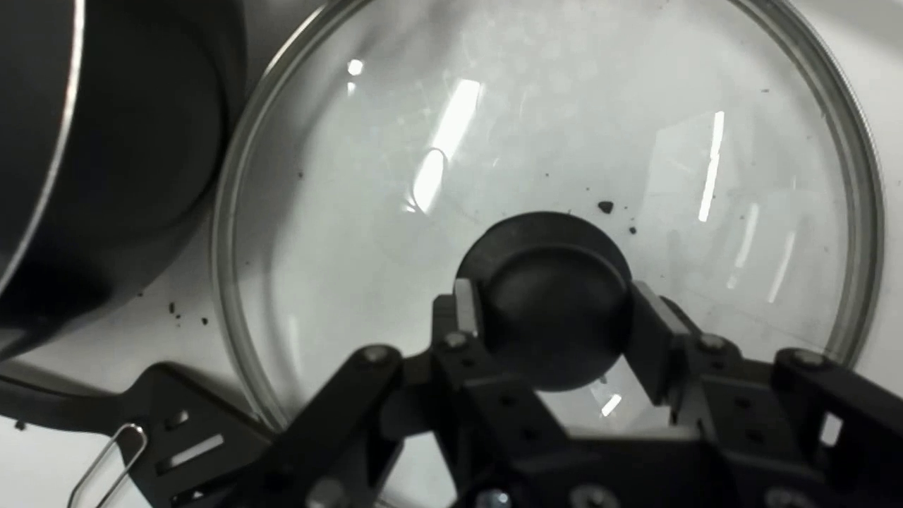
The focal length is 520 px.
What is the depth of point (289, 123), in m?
0.223
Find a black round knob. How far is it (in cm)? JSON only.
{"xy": [547, 269], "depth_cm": 15.6}
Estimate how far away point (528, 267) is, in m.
0.157
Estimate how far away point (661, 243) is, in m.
0.207
